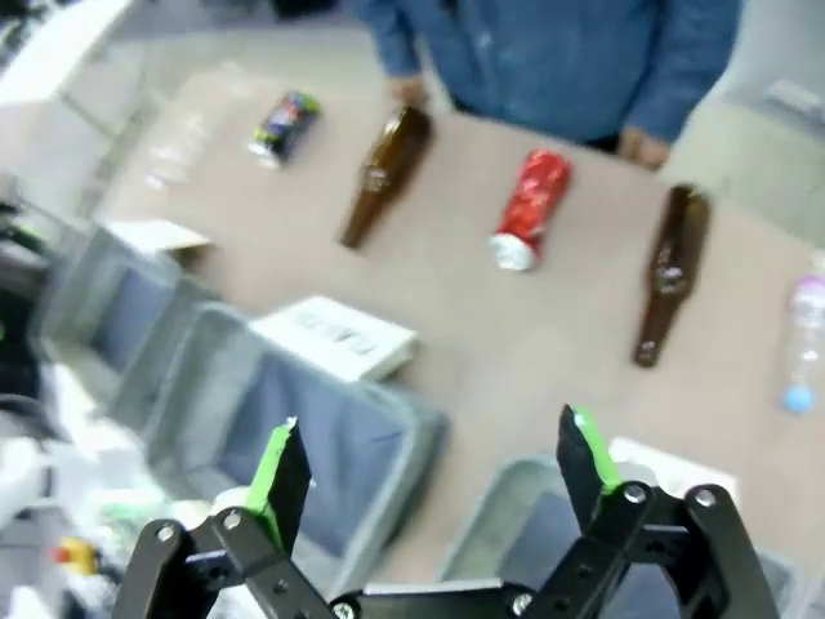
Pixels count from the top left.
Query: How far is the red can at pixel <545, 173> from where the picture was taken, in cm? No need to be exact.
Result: 46
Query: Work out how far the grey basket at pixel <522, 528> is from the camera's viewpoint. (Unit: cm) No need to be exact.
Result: 40
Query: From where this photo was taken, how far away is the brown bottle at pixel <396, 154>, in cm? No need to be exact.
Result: 53
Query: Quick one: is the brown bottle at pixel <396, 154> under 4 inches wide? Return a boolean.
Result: True
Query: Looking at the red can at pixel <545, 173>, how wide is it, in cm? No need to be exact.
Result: 4
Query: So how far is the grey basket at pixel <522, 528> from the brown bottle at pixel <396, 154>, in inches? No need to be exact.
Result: 17
